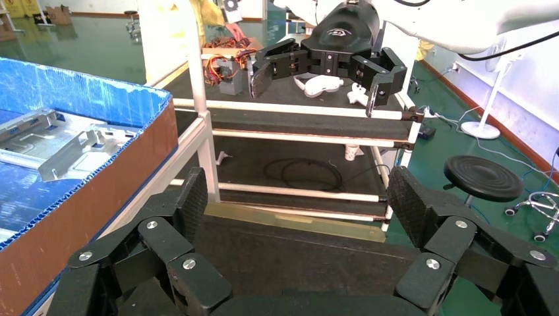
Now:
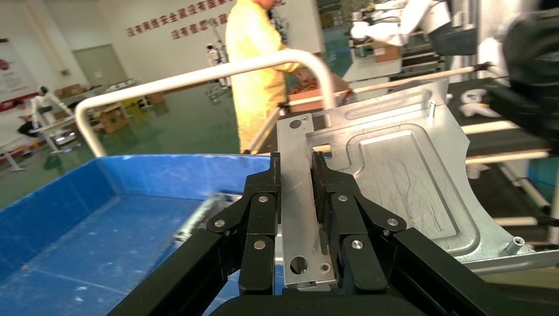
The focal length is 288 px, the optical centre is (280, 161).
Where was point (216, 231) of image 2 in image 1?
on the gripper
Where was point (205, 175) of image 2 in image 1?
[36, 88]
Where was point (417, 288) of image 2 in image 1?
on the gripper
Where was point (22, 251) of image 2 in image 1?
out of view
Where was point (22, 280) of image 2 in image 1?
out of view
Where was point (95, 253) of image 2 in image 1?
out of view
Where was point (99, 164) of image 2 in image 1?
out of view
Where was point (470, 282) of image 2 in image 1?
on the gripper
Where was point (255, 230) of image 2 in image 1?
on the gripper
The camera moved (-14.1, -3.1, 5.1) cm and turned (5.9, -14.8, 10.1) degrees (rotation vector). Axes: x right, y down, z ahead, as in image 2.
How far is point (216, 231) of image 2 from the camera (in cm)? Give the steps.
Match in image 1: it moves with the camera, so can't triangulate
Estimated depth ≈ 10.4 cm
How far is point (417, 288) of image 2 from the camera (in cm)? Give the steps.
Match in image 1: it moves with the camera, so can't triangulate
Estimated depth ≈ 9.2 cm
